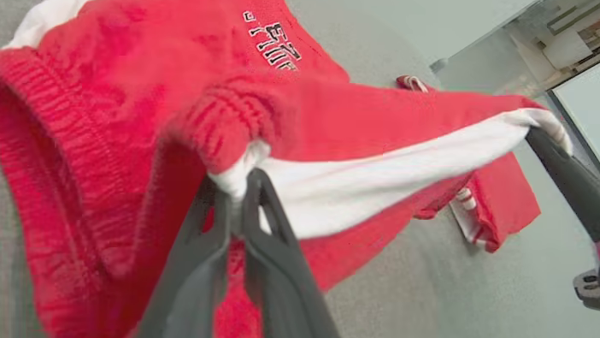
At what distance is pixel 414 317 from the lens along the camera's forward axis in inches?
12.60

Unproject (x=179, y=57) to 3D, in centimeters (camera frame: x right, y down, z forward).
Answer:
(-6.6, -6.2, 22.2)

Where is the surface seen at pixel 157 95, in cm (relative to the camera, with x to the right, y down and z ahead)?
(-7.0, -3.7, 19.6)

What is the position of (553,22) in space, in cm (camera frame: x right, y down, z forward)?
(229.0, -134.6, 419.3)

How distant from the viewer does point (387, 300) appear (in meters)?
0.30

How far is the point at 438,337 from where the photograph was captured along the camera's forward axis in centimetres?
33.8

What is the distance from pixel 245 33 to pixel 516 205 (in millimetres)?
399

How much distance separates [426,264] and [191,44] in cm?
25.7

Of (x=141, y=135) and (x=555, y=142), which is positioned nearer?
(x=141, y=135)

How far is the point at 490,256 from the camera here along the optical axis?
1.548ft

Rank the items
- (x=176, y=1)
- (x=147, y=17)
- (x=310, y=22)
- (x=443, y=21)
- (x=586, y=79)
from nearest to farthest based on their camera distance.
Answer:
(x=147, y=17), (x=176, y=1), (x=310, y=22), (x=443, y=21), (x=586, y=79)

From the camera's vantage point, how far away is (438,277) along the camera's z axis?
1.216 feet

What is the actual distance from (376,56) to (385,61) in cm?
2.1

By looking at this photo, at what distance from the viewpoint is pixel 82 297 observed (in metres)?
0.15

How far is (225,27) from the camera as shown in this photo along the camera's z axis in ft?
0.87

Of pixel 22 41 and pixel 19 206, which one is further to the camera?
pixel 22 41

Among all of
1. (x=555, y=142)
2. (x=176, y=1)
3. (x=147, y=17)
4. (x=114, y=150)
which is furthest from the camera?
(x=555, y=142)

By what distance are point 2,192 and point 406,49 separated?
0.60m

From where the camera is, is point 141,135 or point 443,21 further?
point 443,21

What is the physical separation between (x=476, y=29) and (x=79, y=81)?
1.22 m

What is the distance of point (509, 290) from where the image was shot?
477 millimetres

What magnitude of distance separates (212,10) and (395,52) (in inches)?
15.05

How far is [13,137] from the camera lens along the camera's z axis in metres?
0.16
